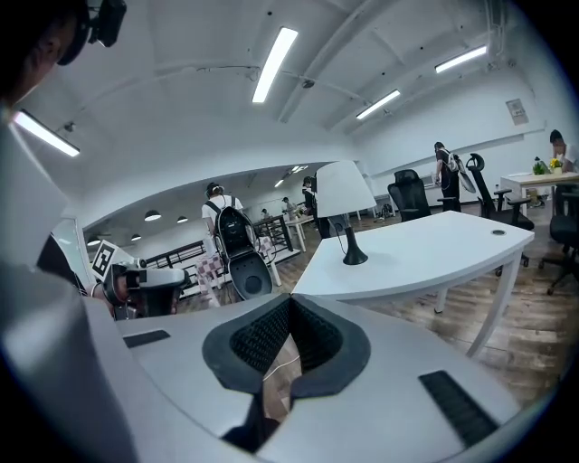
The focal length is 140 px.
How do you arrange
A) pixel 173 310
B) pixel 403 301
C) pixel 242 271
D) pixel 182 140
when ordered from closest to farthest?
pixel 173 310
pixel 403 301
pixel 242 271
pixel 182 140

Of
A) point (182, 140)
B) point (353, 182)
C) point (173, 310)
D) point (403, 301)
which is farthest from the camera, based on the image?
point (182, 140)

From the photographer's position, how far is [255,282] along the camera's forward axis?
1111mm

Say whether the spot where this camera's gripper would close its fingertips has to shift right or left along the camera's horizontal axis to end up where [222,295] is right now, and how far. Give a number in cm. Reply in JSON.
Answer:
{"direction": "left", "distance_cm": 122.9}

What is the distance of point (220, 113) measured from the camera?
2400 millimetres

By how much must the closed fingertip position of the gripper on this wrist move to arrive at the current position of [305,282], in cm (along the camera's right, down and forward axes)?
(6.1, 14.6, 36.7)

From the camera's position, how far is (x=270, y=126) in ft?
10.152

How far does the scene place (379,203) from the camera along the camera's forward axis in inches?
172.71

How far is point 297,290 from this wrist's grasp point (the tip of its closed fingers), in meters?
0.365

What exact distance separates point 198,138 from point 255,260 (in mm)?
3105

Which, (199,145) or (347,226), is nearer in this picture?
(347,226)

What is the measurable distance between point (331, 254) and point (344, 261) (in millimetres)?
133

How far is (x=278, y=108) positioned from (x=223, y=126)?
1414 mm

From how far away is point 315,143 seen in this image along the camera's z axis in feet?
12.128

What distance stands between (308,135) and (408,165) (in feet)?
10.315

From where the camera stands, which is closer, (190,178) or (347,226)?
(347,226)

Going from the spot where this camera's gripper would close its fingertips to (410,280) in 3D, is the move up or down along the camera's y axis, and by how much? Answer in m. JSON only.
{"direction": "down", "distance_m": 0.091}

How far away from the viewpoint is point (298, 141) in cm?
346.3

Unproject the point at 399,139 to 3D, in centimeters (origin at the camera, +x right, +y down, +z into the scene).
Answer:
(323.7, -261.3, 300.7)

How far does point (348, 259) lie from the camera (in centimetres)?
51.0

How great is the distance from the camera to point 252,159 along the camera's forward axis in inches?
115.60

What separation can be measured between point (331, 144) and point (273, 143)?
2030 mm

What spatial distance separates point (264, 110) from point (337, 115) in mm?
2169

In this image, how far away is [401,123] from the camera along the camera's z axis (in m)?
2.716

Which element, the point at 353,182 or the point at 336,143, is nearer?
the point at 353,182

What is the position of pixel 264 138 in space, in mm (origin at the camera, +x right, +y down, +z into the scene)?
(-640, -2221, 3045)

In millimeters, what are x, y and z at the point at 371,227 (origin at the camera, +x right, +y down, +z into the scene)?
(2311, -6, 3577)
